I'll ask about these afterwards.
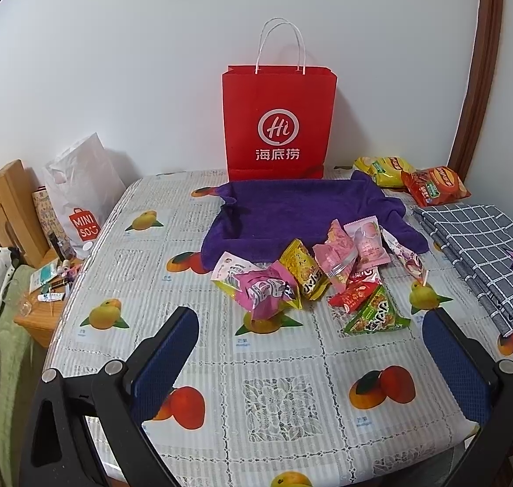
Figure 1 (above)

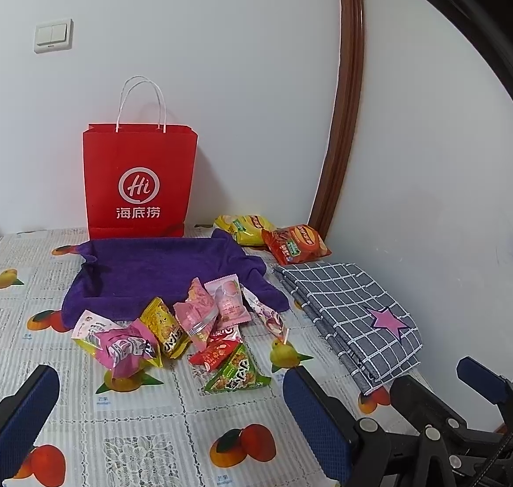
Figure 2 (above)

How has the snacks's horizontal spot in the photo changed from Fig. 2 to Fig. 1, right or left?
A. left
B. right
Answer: B
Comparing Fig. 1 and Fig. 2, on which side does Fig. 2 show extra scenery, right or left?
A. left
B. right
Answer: B
